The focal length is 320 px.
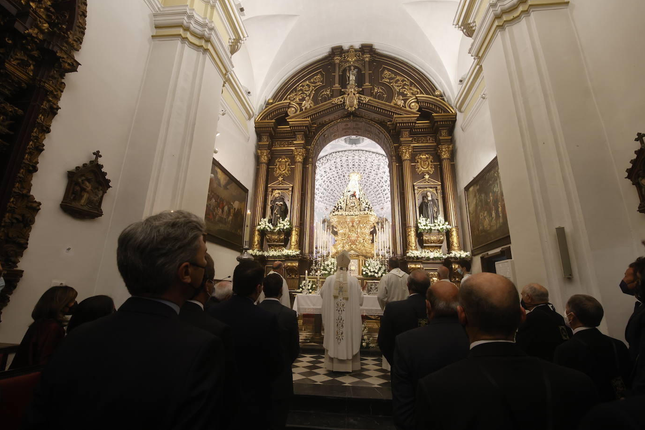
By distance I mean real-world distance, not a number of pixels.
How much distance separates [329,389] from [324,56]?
1128 centimetres

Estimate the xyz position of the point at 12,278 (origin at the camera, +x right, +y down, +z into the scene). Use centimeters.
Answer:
(-285, 59, 298)

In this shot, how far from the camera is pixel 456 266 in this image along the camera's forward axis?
8784mm

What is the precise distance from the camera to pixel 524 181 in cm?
418

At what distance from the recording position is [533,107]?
4.24 metres

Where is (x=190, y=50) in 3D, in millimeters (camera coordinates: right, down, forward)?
(-2098, -2615, 5143)

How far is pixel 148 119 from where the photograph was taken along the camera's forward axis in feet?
15.3

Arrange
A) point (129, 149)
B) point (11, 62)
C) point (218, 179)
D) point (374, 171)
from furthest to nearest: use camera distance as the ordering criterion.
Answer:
1. point (374, 171)
2. point (218, 179)
3. point (129, 149)
4. point (11, 62)

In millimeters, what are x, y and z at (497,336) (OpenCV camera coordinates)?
(620, 430, 1147)

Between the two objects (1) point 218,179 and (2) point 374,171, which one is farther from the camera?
(2) point 374,171

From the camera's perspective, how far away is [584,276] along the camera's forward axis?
3.55 meters

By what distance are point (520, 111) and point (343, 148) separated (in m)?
12.8

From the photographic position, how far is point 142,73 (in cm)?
487

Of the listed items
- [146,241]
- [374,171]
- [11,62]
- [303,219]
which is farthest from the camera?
[374,171]

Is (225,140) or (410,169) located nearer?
(225,140)

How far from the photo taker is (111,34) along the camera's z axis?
4.30 meters

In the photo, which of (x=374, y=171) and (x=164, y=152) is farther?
(x=374, y=171)

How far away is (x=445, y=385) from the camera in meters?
1.03

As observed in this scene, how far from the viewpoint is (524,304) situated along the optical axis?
2.94m

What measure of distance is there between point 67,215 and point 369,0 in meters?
10.5

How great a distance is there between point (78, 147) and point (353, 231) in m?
8.56

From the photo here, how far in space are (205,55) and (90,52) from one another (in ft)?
5.82

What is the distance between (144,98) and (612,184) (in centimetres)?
617
